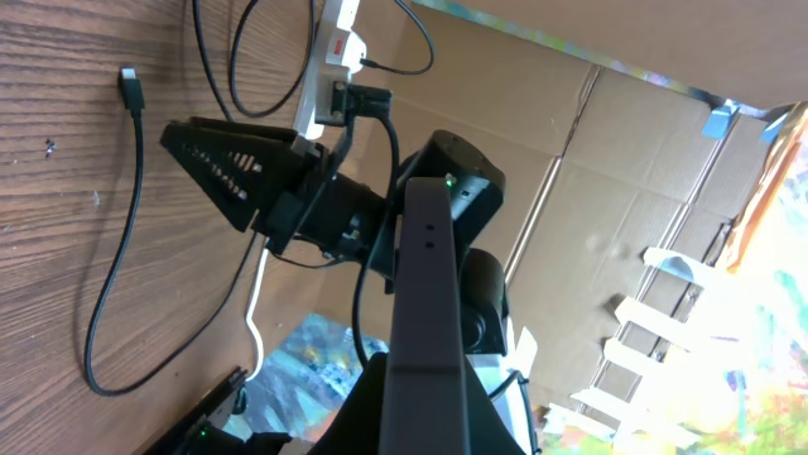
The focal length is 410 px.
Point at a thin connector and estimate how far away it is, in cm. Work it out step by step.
Pixel: (130, 82)
Opposite edges: (126, 69), (137, 114)
Apparent size = sqrt((137 - 126)**2 + (114 - 69)**2) = 46 px
True size ~ 3.1 cm
Depth = focal length * true size / apparent size = 410 * 3.1 / 46 = 27.6 cm
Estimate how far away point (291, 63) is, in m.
0.503
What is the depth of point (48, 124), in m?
0.245
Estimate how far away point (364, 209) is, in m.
0.306
